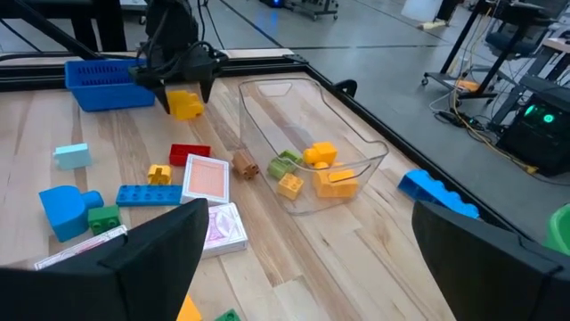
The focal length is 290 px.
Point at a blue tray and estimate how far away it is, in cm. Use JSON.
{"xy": [100, 98], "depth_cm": 53.8}
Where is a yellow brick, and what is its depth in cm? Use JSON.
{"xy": [289, 185], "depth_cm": 42.2}
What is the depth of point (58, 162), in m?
0.421
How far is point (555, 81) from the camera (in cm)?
266.7
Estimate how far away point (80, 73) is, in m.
0.574
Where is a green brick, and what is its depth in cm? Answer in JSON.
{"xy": [103, 218], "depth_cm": 34.6}
